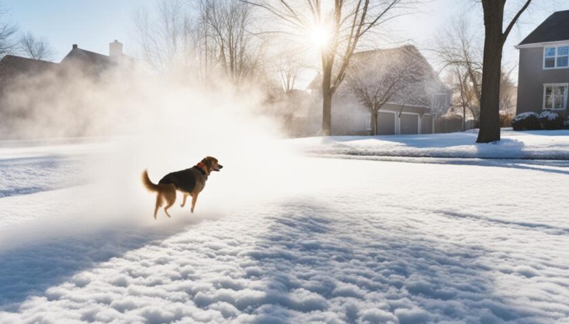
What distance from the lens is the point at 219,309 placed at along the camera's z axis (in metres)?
2.40

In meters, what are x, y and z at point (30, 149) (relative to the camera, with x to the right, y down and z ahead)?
(-12.02, -0.61, 16.17)

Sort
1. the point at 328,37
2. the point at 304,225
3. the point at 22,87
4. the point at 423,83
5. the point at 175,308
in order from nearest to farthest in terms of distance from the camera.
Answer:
1. the point at 175,308
2. the point at 304,225
3. the point at 328,37
4. the point at 22,87
5. the point at 423,83

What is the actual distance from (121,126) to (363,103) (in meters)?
22.0

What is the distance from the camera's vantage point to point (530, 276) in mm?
3063

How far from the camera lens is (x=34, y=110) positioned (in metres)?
30.5

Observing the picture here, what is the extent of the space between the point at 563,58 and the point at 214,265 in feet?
109

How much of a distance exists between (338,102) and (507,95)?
45863mm

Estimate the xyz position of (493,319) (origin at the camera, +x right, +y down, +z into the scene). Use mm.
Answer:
(1318, 1000, 2364)

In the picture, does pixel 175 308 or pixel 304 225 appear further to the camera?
pixel 304 225

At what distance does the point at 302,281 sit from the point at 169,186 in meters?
2.42

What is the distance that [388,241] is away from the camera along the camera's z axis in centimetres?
392

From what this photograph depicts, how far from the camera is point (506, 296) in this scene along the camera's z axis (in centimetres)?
271

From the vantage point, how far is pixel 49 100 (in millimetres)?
31901

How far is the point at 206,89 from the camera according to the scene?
3453 centimetres

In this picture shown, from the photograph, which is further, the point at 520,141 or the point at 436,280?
the point at 520,141

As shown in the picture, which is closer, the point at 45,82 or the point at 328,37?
the point at 328,37

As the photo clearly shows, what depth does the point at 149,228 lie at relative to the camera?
4.41 metres

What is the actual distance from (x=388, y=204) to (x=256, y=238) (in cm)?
269

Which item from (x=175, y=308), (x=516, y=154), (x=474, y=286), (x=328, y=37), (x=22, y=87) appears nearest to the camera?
(x=175, y=308)

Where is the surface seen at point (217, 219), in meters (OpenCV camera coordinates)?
(-0.92, 0.78, 4.82)

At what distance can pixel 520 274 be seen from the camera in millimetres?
3107

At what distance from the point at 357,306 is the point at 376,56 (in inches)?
1193
